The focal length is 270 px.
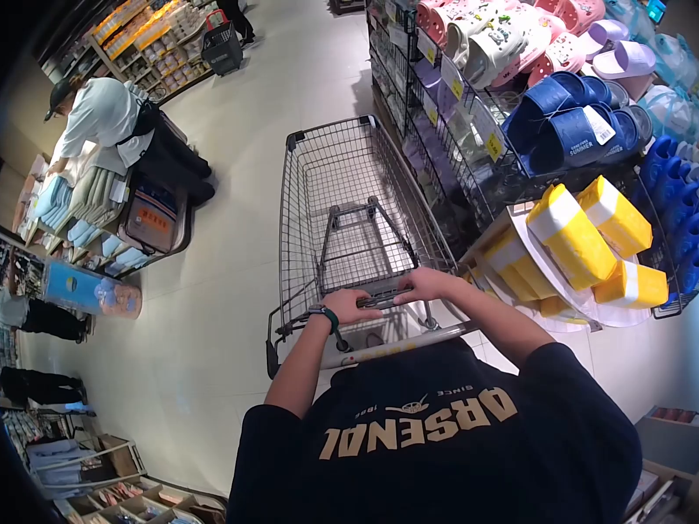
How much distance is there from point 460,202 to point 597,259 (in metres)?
0.744

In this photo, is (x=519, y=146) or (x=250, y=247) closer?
(x=519, y=146)

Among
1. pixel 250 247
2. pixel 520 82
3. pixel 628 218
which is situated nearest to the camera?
pixel 628 218

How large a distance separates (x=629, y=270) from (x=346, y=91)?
2203 millimetres

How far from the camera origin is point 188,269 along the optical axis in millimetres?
1682

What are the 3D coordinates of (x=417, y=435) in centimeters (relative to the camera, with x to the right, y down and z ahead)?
(6.3, 17.3, 22.0)

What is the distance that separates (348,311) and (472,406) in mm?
348

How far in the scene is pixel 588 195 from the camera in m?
0.421

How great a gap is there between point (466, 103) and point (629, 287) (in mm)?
595

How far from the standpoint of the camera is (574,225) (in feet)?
1.260

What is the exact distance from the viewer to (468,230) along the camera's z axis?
1.042 metres

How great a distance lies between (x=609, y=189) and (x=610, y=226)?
3.48 inches

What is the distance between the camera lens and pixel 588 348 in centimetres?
113.4

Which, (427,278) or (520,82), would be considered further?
(520,82)

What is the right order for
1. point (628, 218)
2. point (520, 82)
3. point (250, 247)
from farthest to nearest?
point (250, 247) → point (520, 82) → point (628, 218)

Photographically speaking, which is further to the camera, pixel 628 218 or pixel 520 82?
pixel 520 82

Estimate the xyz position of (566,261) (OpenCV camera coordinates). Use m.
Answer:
(0.435, -0.002, 0.414)

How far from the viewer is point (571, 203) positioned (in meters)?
0.387

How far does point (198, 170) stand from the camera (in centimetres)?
178.1

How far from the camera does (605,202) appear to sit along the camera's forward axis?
371 mm

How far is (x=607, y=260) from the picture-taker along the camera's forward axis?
344 mm

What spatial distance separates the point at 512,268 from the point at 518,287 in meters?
0.082

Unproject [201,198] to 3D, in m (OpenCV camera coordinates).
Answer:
(-1.125, -0.472, 1.763)
